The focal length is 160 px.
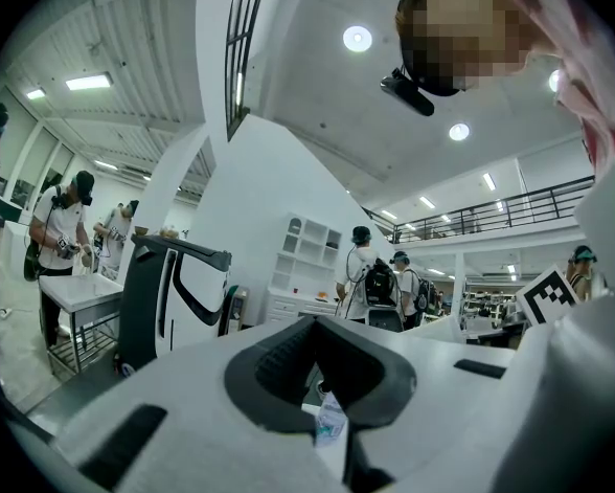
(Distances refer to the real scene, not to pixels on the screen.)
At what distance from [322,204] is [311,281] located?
1317 mm

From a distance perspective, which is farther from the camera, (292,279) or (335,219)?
(335,219)

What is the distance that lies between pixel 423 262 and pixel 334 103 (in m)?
6.403

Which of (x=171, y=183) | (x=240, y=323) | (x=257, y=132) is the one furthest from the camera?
(x=257, y=132)

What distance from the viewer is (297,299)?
6.031 ft

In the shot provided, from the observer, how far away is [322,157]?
603.1 centimetres

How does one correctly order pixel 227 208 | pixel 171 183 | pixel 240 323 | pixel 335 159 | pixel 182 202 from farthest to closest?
pixel 335 159, pixel 182 202, pixel 227 208, pixel 240 323, pixel 171 183

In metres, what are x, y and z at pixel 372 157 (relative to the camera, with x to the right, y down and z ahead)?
(2.541, -3.458, 5.313)

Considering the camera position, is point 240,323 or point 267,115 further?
point 267,115

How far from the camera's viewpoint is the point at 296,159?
8.511ft

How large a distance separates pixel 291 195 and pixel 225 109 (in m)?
1.679

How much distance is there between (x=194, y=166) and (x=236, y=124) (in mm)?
1303

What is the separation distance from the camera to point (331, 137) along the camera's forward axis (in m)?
4.980

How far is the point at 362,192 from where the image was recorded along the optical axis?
291.16 inches

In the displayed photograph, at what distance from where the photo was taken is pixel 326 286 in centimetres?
251.1

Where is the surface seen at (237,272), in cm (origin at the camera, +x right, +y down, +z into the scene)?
(-97.2, 37.1, 209.8)

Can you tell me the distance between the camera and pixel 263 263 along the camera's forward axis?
2228 millimetres

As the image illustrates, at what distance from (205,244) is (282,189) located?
1.433m

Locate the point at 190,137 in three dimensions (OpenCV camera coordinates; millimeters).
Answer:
(-1217, -1108, 1200)

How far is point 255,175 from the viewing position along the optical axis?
2313mm

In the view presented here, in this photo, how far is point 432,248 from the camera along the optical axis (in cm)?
416.0

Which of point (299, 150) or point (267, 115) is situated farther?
point (267, 115)

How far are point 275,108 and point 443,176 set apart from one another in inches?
265.55
